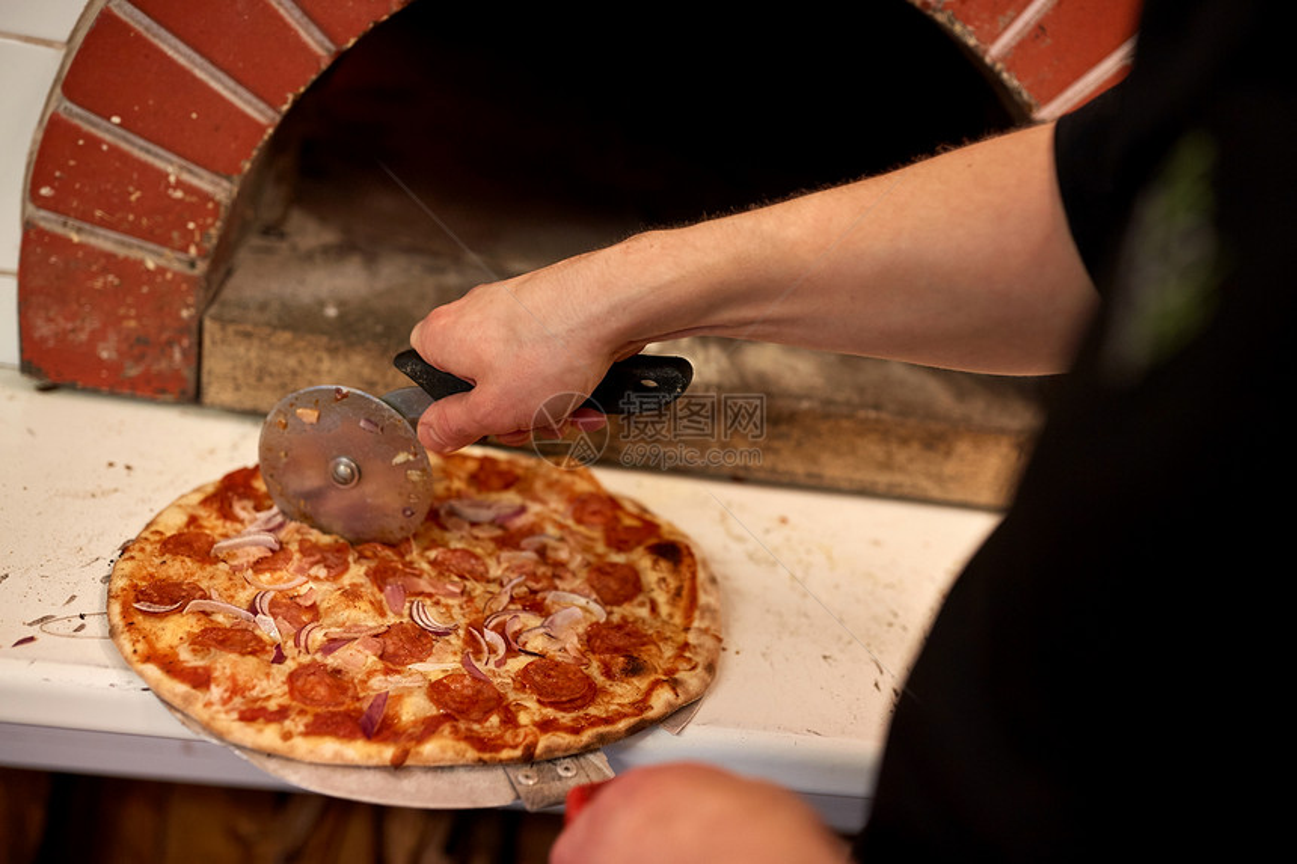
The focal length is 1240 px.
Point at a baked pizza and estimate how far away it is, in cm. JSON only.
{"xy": [420, 620], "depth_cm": 64.2}
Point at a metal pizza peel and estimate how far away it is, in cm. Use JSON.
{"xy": [436, 781], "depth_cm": 56.6}
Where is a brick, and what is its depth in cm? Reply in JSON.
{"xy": [119, 190], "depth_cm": 76.8}
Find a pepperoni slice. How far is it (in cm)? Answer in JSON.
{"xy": [558, 683], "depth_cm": 61.7}
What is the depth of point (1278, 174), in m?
0.363
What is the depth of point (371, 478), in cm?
66.1
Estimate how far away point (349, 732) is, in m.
0.569
